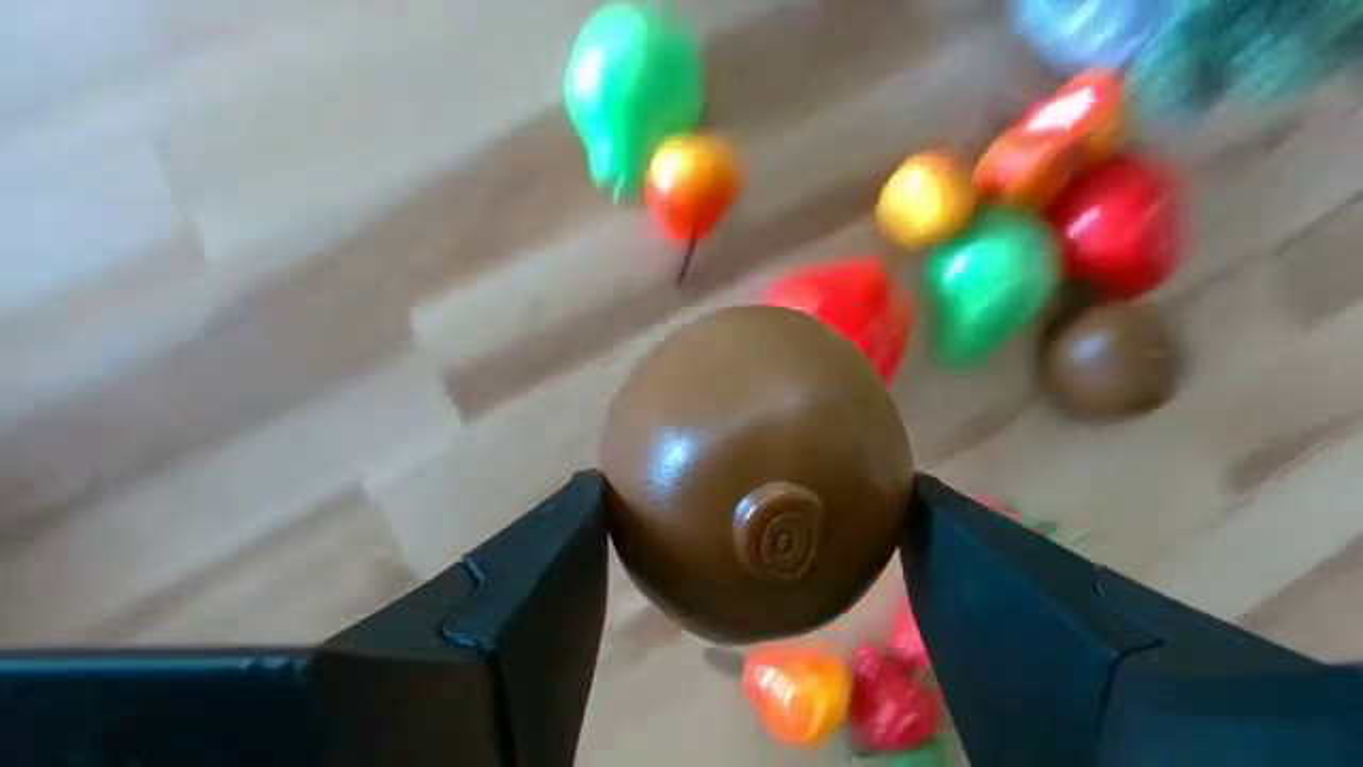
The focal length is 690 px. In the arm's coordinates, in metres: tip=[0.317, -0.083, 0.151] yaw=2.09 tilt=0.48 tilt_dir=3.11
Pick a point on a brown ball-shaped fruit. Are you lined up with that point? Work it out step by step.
Brown ball-shaped fruit: at (754, 474)
Where the gripper would land: (749, 510)
Gap right in the picture ≈ -0.005 m
Gap up in the picture ≈ 0.007 m
Picture right, in the arm's axes = (cos(yaw), sin(yaw)) = (cos(2.09), sin(2.09)) = (-0.496, 0.868)
Picture up, in the arm's axes = (-sin(yaw), cos(yaw)) = (-0.868, -0.496)
Move = gap right × picture right + gap up × picture up = -0.005 × (-0.496, 0.868) + 0.007 × (-0.868, -0.496) = (-0.004, -0.008) m
New position = tip + move = (0.317, -0.083) + (-0.004, -0.008) = (0.313, -0.091) m
Distance to move = √((-0.004)² + (-0.008)²) = 0.009 m
Lined up (within 0.02 m)? 0.009 < 0.02, so yes
